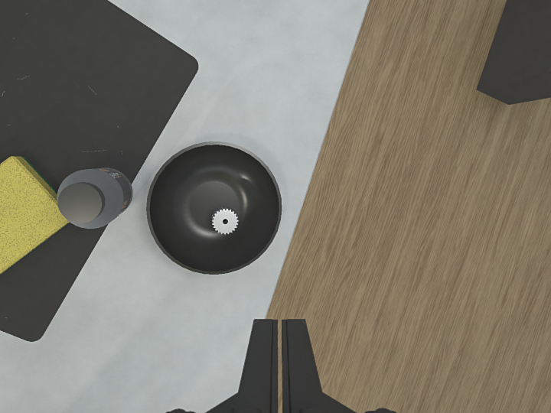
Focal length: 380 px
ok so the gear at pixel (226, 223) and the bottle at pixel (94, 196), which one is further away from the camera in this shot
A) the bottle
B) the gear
B
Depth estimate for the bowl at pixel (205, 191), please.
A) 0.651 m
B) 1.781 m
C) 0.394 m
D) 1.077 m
C
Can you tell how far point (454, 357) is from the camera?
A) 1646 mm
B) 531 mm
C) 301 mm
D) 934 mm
A
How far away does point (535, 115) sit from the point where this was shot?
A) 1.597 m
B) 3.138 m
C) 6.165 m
A
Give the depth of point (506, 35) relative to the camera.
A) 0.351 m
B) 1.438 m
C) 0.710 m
B
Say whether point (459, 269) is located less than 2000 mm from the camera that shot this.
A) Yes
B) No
A
